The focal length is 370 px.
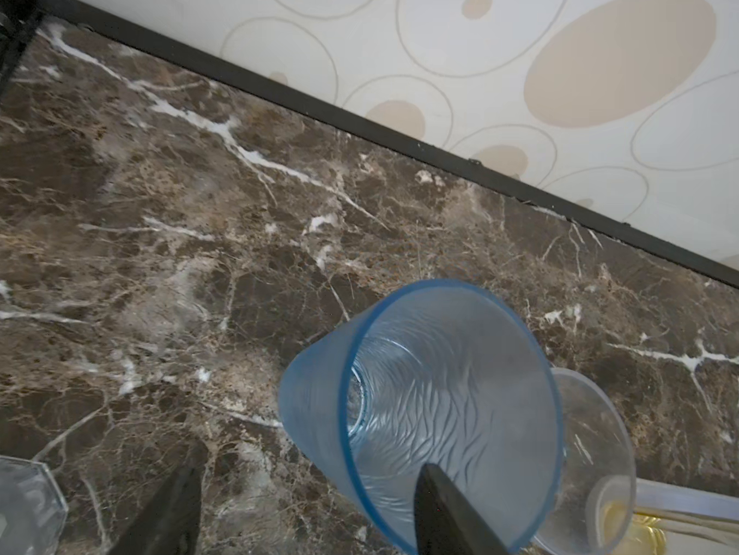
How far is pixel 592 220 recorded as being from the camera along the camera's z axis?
1.378 feet

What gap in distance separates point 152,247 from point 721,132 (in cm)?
44.2

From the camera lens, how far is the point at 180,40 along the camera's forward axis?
282mm

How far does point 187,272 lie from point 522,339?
7.65 inches

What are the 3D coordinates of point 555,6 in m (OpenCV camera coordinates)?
(0.115, -0.161, 0.260)

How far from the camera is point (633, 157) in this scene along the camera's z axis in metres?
0.375

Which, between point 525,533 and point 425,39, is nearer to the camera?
point 525,533

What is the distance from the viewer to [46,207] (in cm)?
19.8

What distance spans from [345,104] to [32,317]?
0.282 metres

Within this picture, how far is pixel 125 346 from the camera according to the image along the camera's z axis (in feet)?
0.657

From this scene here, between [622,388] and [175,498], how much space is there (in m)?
0.389

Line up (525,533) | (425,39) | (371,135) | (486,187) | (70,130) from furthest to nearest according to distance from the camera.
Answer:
(486,187)
(371,135)
(425,39)
(70,130)
(525,533)

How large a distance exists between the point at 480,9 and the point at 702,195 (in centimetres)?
30.0

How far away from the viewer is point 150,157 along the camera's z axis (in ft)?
0.763

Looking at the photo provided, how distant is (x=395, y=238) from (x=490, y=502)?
0.638 ft

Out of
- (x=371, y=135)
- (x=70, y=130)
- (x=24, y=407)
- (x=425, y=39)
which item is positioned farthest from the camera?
(x=371, y=135)

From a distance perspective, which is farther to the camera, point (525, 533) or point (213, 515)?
point (213, 515)

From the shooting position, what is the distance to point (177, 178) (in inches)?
9.34

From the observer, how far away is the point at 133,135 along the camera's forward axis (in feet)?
0.758

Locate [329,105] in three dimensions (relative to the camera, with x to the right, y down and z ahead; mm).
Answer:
(-38, -144, 327)

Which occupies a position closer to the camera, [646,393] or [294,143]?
[294,143]

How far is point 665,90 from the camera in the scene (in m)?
0.314

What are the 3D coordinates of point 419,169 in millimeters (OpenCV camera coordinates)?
(40, -87, 329)
